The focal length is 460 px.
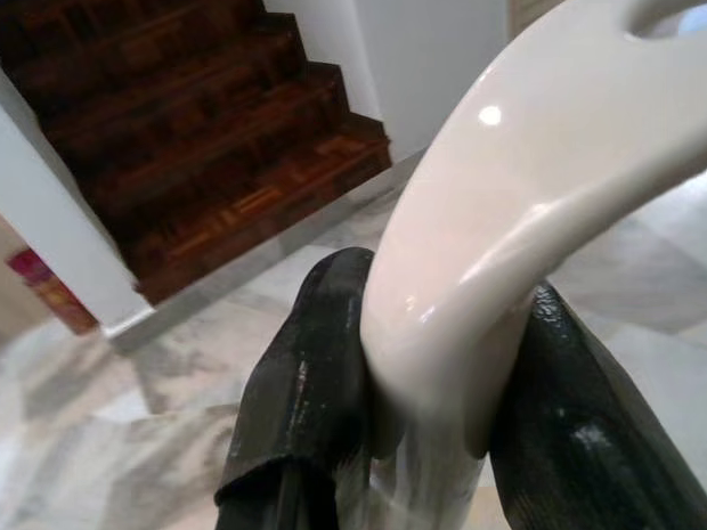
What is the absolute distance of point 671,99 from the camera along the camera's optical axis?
0.204ft

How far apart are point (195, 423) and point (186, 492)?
0.496 ft

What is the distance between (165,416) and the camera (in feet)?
3.491

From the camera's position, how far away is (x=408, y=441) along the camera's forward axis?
2.55 inches

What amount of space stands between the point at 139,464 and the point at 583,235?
1128 millimetres

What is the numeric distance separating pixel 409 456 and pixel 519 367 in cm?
2.0

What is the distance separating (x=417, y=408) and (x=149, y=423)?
3.810ft

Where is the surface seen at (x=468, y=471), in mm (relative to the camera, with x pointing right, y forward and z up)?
(19, 77, -34)

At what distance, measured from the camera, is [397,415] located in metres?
0.062

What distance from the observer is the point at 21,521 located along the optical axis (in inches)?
37.71

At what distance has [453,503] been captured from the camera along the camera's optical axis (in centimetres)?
8.5

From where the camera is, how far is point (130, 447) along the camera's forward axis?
3.362ft

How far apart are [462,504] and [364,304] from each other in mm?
55

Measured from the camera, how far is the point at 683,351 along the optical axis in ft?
2.822

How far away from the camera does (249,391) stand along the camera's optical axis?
0.215 feet

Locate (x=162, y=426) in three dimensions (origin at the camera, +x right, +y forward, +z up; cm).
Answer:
(-43.3, 104.5, -36.7)

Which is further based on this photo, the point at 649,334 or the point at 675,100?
the point at 649,334

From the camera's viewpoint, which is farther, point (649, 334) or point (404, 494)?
point (649, 334)

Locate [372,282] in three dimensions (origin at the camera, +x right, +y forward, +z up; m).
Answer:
(0.002, 0.061, -0.002)

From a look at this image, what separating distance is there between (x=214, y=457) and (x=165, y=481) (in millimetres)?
108
